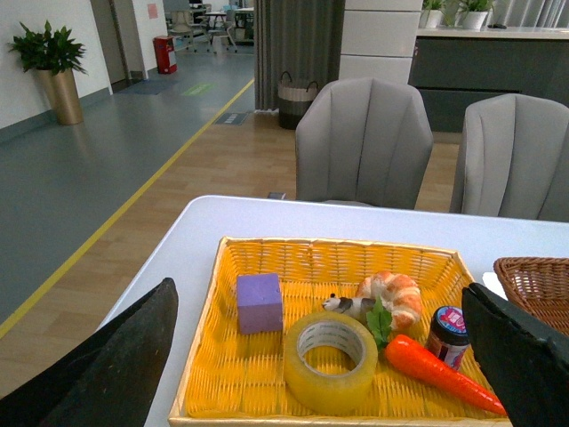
| camera range to pixel (487, 138) | 38.8 in. |
| pixel of the tape | (331, 359) |
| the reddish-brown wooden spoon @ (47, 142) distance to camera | Not in frame. |
| pixel of the yellow basket | (233, 258) |
